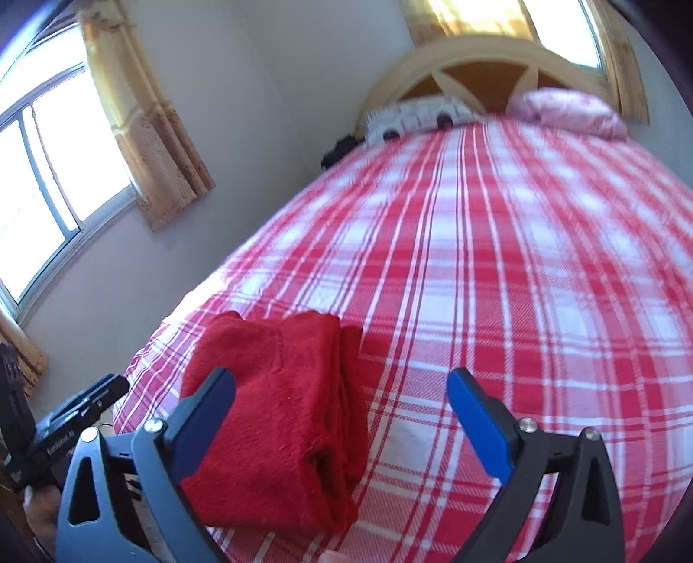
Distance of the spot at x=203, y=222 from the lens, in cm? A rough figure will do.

About 131cm.

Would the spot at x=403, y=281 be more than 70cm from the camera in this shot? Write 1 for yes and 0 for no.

0

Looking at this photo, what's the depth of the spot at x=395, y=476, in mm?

I'd estimate 171mm.

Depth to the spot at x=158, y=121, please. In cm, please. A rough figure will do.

About 81cm.

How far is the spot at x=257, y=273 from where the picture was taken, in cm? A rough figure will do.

Maybe 49cm.

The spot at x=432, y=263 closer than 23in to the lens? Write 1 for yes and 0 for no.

1

